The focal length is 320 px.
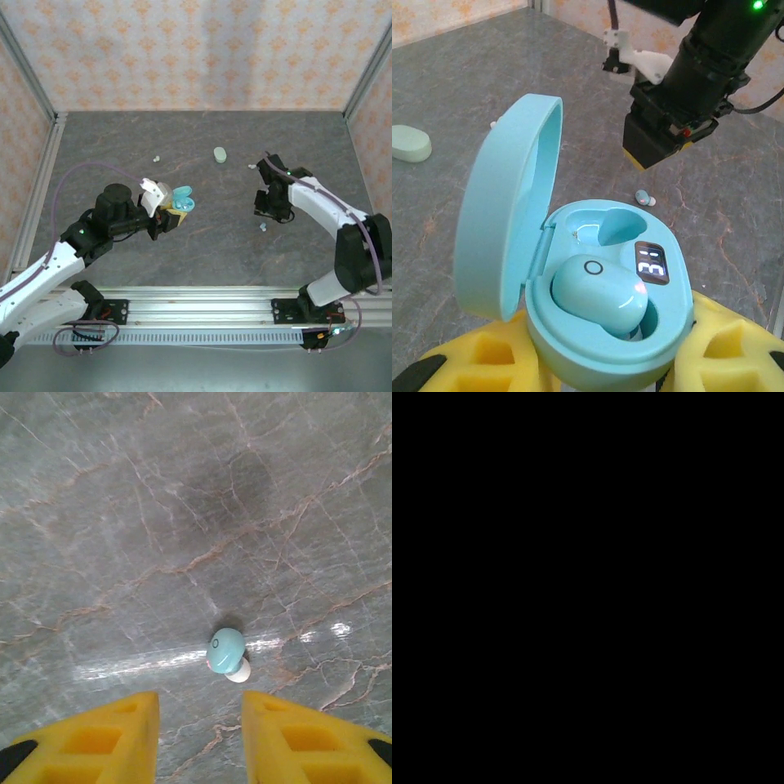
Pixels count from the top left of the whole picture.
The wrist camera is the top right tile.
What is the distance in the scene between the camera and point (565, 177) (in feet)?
1.406

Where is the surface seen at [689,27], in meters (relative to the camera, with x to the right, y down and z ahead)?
(0.210, -0.349, 0.651)

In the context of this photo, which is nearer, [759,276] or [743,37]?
[743,37]

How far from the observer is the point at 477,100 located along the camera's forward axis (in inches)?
20.13

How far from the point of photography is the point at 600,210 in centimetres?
10.2

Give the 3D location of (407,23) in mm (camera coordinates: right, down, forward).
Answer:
(-323, -309, 587)

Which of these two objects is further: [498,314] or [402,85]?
[402,85]

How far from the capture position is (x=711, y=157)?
1.650ft

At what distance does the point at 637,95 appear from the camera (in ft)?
0.941

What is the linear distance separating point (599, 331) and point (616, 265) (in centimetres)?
1.4

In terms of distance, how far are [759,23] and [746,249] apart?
267 millimetres

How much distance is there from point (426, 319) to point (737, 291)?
32.0 cm

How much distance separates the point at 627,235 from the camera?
10.5 cm

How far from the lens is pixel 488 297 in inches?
2.45

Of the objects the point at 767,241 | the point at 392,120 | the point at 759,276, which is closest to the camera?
the point at 759,276

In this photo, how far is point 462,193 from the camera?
0.389 metres

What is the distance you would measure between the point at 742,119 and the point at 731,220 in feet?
0.870

